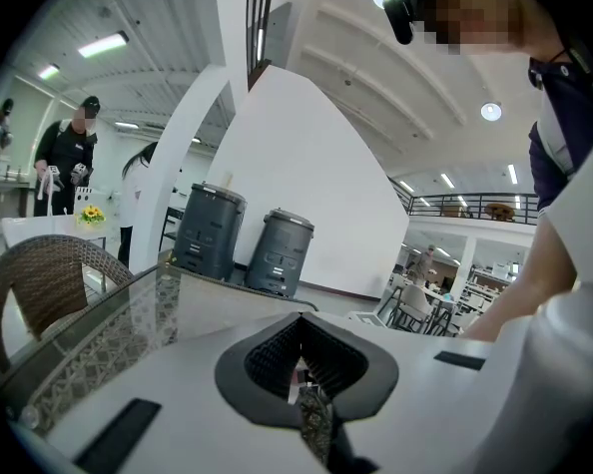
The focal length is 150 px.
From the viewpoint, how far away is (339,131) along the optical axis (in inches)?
87.63

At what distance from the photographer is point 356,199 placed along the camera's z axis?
2.473 metres

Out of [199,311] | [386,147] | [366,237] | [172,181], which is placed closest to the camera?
[199,311]

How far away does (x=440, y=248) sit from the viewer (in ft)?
18.377

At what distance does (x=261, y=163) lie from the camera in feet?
6.644

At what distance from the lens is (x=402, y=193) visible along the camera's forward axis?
189.26 inches

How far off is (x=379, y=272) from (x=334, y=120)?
304.3 cm

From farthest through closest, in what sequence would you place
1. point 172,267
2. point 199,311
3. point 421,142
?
point 421,142 → point 172,267 → point 199,311

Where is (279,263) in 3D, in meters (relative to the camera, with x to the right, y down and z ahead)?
(-0.185, 0.285, 1.571)

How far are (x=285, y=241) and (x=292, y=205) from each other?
33.40 inches

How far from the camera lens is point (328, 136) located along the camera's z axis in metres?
2.194

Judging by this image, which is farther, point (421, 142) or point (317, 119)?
point (421, 142)

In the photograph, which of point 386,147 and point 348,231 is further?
point 386,147

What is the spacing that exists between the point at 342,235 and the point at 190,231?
2.187m

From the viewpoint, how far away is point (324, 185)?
2298mm

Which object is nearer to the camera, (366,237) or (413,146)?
(366,237)

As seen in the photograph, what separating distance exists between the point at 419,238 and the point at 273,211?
7.473m

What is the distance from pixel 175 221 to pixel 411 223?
734.4 cm

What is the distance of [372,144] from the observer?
561.8cm

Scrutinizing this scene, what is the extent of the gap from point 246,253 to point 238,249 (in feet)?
0.427

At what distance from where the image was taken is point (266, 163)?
204.0 centimetres

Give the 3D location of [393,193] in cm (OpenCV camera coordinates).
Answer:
(195.7, -90.0, 267.3)

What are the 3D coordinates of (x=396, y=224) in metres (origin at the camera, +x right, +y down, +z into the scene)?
(2.085, -0.281, 2.791)
